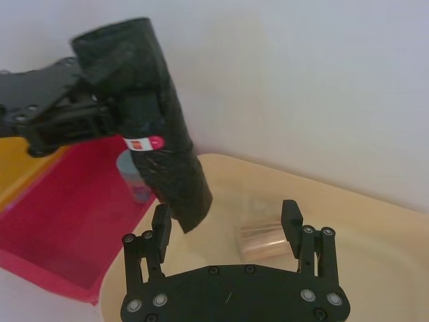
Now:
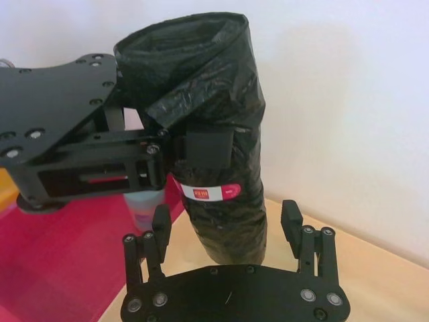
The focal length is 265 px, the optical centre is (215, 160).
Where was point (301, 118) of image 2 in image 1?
[257, 86]
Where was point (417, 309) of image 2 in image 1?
[371, 233]
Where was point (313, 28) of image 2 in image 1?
[250, 12]
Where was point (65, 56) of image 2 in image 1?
[52, 57]
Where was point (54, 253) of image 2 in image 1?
[68, 228]
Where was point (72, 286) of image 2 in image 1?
[88, 252]
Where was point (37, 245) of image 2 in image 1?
[53, 223]
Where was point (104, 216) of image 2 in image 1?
[107, 194]
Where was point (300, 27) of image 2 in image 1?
[241, 11]
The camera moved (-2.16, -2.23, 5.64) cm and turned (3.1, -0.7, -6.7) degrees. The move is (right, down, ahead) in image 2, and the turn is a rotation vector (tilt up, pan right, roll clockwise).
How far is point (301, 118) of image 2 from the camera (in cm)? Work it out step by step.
Same point in image 1: (257, 86)
Lens distortion: small
Corrected for the turn = (257, 86) rotated by (-3.1, 0.7, 6.7) degrees = (267, 107)
Disparity in x = 267 - 301 = -34 px
Pixels from centre = 267 - 215 = 52 px
Depth = (focal length * move right - pixels from centre * move ahead) / disparity = (265 * (-2.16) - 52 * 5.64) / (-34) = (-572.4 - 293.28) / (-34) = -865.68 / (-34) = 25.5 cm
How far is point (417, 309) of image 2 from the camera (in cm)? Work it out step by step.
Same point in image 1: (371, 233)
Lens distortion: small
Corrected for the turn = (371, 233) rotated by (-3.1, 0.7, 6.7) degrees = (368, 268)
Disparity in x = 368 - 417 = -49 px
Pixels from centre = 368 - 215 = 153 px
Depth = (focal length * move right - pixels from centre * move ahead) / disparity = (265 * (-2.16) - 153 * 5.64) / (-49) = (-572.4 - 862.92) / (-49) = -1435.32 / (-49) = 29.3 cm
